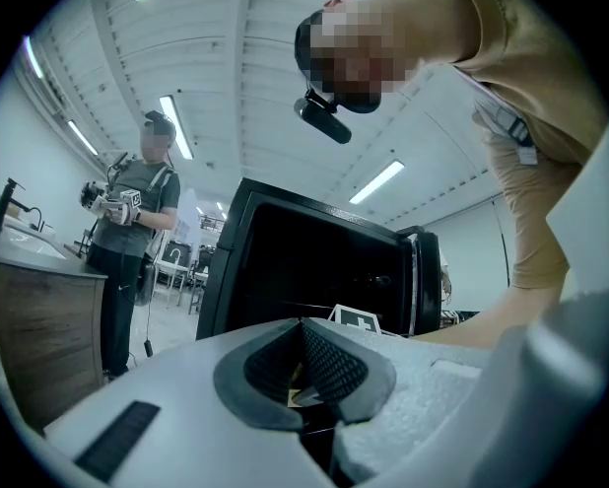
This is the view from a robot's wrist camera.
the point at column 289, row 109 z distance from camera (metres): 1.5
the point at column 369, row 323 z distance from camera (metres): 0.2
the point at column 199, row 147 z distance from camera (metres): 2.1
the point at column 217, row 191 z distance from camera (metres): 3.5
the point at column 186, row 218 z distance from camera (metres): 3.7
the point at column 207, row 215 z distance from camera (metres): 3.7
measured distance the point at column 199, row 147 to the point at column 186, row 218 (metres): 2.5
